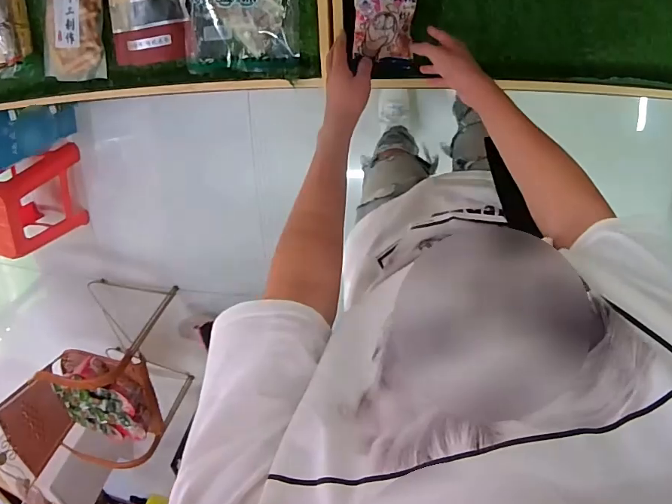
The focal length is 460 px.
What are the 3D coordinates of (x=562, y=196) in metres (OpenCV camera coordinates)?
(0.221, -0.050, 0.412)

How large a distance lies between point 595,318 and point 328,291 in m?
0.279

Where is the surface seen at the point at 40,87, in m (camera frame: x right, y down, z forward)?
(-0.697, -0.340, 0.856)

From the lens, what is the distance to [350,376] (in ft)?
1.069

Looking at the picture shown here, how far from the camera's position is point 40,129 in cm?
132.2

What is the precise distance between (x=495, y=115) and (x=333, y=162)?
0.668ft

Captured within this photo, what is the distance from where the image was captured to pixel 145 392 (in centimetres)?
160.1

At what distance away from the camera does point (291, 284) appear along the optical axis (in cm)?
45.8

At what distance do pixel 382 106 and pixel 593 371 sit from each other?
1209 millimetres

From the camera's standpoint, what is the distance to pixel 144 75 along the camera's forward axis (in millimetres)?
780

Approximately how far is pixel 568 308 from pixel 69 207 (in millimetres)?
1916

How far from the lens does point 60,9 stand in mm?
697

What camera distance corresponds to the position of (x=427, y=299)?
1.239ft

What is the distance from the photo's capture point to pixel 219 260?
1.902 m

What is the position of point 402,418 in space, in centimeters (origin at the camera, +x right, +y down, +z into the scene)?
(3.7, 10.2, 26.6)

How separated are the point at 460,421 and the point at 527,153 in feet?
1.077

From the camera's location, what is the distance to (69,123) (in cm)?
146.7
